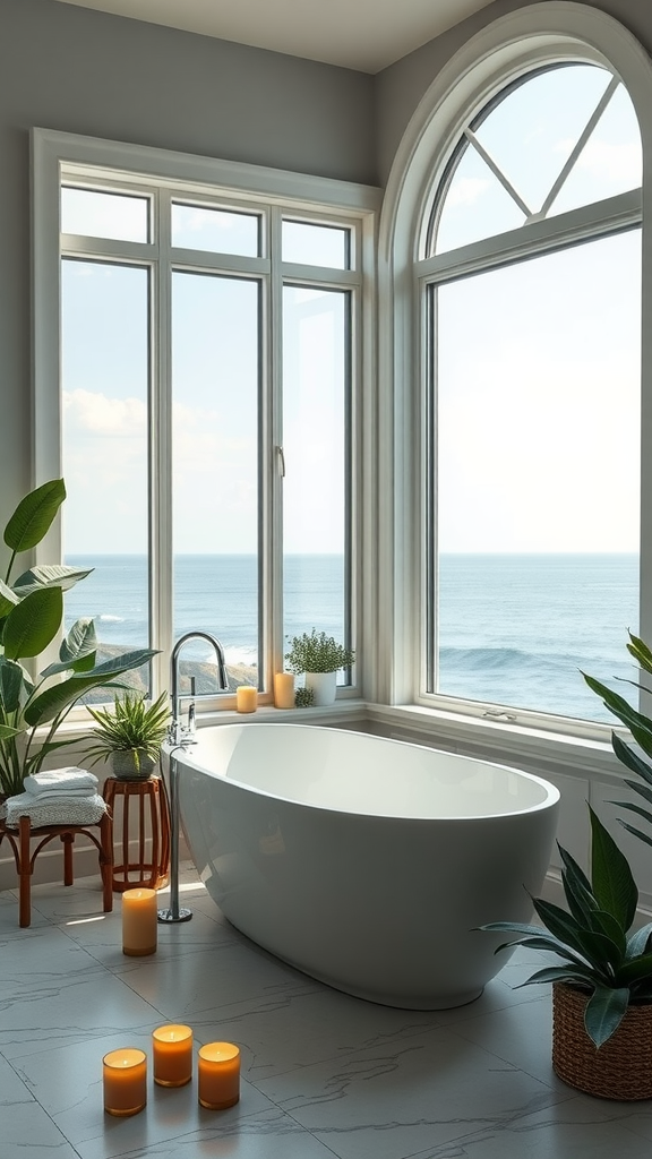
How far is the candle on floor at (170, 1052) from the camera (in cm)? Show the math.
Edge pixels: (173, 1024), (173, 1088)
Real size ≈ 14.6 cm
Apparent size = 1088 - 1024 = 64 px
Focal length ≈ 1120 px
Depth = focal length · real size / apparent size = 1120 · 14.6 / 64 = 255.5 cm
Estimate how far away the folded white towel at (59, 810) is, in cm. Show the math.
Edge pixels: (4, 810), (106, 810)
Real size ≈ 33.6 cm
Apparent size = 106 - 4 = 102 px
Depth = focal length · real size / apparent size = 1120 · 33.6 / 102 = 368.9 cm
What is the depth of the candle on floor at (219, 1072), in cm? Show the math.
Edge pixels: (219, 1042), (219, 1110)
Real size ≈ 15.0 cm
Apparent size = 1110 - 1042 = 68 px
Depth = focal length · real size / apparent size = 1120 · 15.0 / 68 = 247.1 cm
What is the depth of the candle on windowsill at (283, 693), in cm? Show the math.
Edge pixels: (284, 672), (285, 709)
Real size ≈ 15.3 cm
Apparent size = √((285 - 284)² + (709 - 672)²) = 37 px
Depth = focal length · real size / apparent size = 1120 · 15.3 / 37 = 463.1 cm
